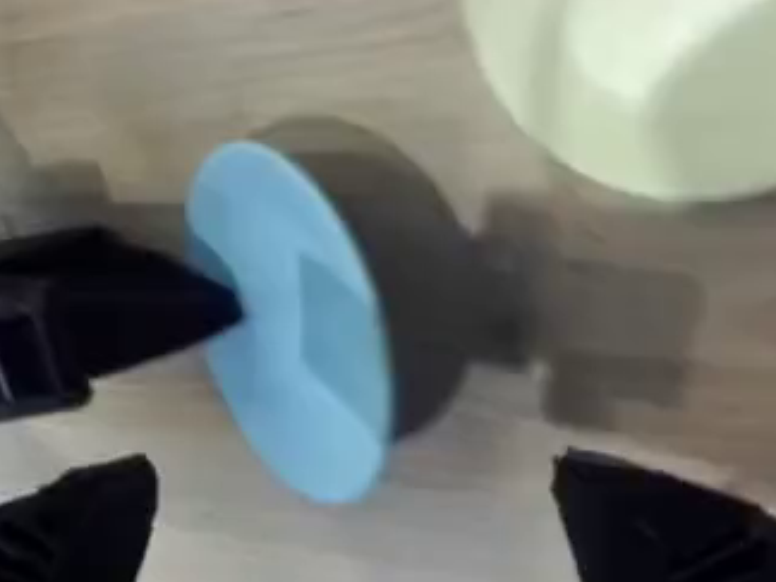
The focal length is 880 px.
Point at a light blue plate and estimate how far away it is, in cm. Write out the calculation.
Position in the image: (302, 360)
Edges: (259, 145), (326, 501)
Size in the image = √((326 - 259)² + (501 - 145)²) = 362 px
Actual size ≈ 11.3 cm
Distance = focal length · actual size / size in the image = 880 · 11.3 / 362 = 27.5 cm
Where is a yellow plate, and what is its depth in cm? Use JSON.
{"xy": [702, 94], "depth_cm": 21.2}
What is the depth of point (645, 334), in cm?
25.0
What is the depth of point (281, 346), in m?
0.283
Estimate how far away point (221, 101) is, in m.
0.278
